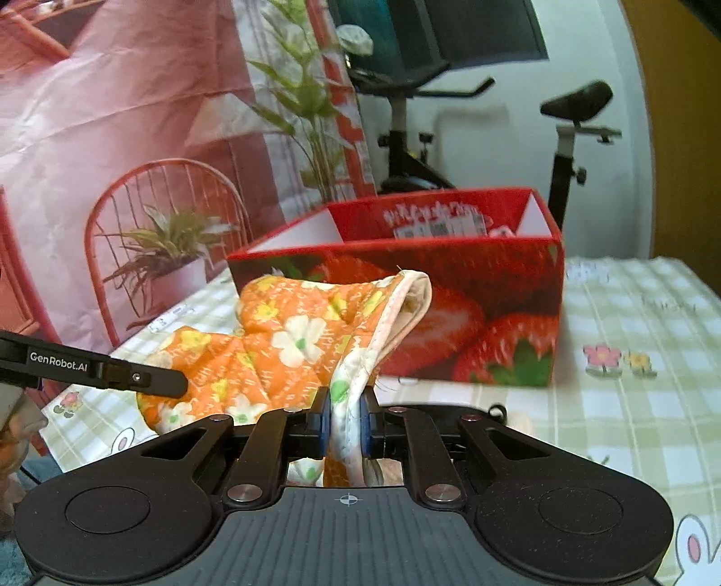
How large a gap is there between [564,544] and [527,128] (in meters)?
1.358

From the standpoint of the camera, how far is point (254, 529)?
1.86 inches

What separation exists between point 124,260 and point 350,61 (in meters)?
1.425

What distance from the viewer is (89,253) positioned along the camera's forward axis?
537mm

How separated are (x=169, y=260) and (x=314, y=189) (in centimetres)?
47.4

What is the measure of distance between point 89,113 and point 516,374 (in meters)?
0.848

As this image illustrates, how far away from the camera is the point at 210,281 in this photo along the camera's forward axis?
0.722m

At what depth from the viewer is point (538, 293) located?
20.8 cm

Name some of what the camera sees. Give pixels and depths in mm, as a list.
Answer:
- red strawberry-printed cardboard box (496, 325): 235 mm

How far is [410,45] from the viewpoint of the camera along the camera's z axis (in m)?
1.200

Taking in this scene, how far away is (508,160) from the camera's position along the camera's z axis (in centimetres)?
109.0

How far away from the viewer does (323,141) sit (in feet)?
3.045

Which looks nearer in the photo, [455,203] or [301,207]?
[455,203]

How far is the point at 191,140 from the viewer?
0.650m

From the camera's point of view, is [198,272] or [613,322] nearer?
[613,322]

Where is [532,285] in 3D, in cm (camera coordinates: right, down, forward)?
(13.1, -2.0, 20.7)

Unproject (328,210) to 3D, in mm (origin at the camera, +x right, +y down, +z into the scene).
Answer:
(-25, -159, 498)

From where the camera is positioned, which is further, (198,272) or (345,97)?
(345,97)
